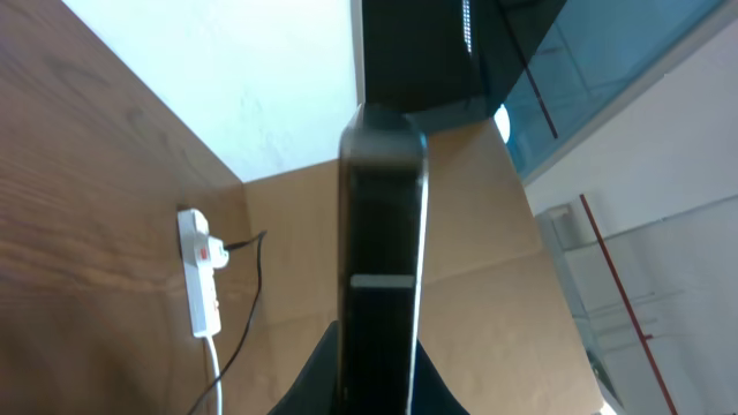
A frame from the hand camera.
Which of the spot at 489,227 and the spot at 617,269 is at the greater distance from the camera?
Of the spot at 489,227 and the spot at 617,269, the camera is farther from the spot at 617,269.
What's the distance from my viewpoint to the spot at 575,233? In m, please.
In camera coordinates, the spot at 575,233 has a depth of 3.25 metres.
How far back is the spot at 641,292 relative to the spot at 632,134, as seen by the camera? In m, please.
Taking the spot at 632,134 as the reference, the spot at 641,292 is farther away by 1.26 metres.
